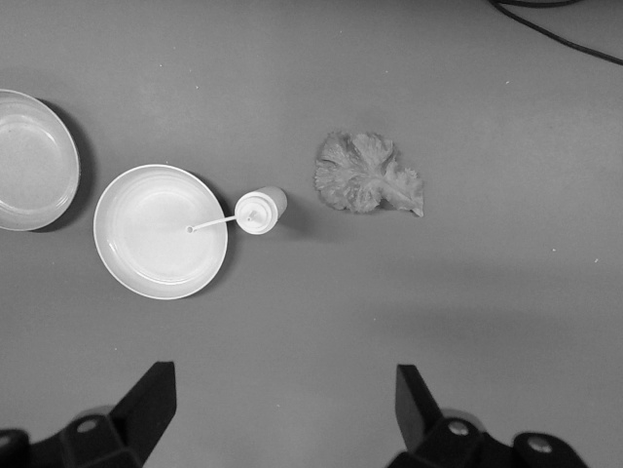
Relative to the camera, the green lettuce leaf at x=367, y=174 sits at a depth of 21 inches.
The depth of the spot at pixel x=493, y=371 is 23 inches.
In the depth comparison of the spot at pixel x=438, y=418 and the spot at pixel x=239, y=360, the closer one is the spot at pixel x=438, y=418.
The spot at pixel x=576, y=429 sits 24 inches from the camera.
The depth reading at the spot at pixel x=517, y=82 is 20 inches.
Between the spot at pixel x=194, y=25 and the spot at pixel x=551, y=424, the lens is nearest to the spot at pixel x=194, y=25.
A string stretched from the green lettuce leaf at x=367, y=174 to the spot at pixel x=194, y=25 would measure 12 inches.
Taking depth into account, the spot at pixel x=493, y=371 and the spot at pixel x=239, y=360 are 16 inches apart.
